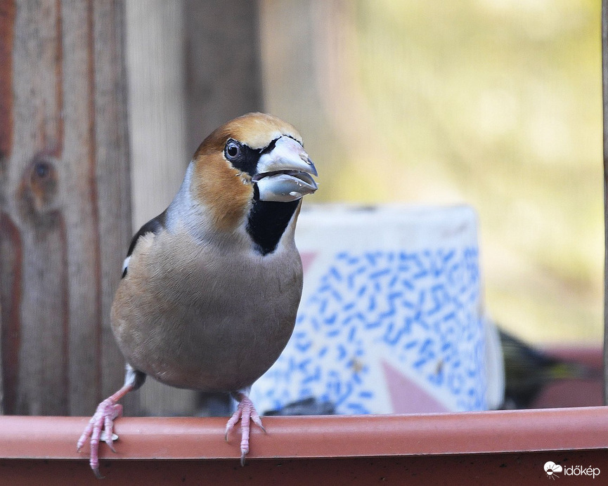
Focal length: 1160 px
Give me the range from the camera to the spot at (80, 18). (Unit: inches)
15.6 in.
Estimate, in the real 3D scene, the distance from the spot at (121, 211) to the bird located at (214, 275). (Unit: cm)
5.9 cm.
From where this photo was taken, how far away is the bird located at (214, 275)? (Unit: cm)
36.9 cm.
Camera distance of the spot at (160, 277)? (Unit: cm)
37.2 cm.
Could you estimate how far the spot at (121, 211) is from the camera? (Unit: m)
0.411 m.
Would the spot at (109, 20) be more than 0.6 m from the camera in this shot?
No.
